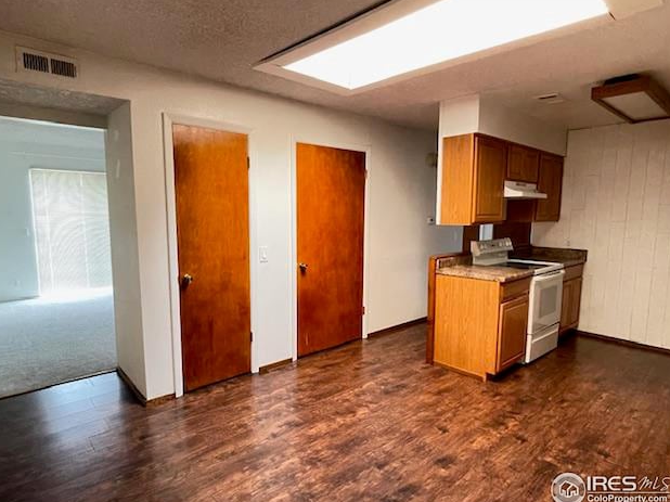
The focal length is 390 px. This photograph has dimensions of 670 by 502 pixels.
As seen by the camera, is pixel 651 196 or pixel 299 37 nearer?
pixel 299 37

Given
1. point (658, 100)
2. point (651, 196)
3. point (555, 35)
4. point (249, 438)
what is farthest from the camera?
point (651, 196)

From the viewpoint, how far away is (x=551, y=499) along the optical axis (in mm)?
1950

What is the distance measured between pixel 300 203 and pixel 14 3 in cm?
228

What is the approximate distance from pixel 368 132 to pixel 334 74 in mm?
1252

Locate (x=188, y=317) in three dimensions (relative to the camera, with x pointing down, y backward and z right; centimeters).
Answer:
(52, -305, -115)

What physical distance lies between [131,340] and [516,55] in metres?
3.40

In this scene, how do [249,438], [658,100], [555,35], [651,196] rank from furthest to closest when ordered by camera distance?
[651,196], [658,100], [249,438], [555,35]

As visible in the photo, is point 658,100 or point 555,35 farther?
point 658,100

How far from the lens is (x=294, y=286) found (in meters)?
3.69

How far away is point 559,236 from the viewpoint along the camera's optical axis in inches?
187

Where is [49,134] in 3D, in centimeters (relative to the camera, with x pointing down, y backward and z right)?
(-171, -578, -421)

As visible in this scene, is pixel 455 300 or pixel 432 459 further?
pixel 455 300

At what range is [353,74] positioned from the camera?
3.00 meters

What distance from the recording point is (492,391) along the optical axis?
3.12m

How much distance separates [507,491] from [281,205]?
8.65 ft

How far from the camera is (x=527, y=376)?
341 centimetres

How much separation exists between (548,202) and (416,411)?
3014 mm

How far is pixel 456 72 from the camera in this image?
8.85 feet

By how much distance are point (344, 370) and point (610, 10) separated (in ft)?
9.99

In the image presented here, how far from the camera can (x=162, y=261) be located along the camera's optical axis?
2.86 metres

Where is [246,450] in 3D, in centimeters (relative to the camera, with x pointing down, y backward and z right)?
(121, -235, -54)

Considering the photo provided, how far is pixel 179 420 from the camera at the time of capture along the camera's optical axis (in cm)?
269
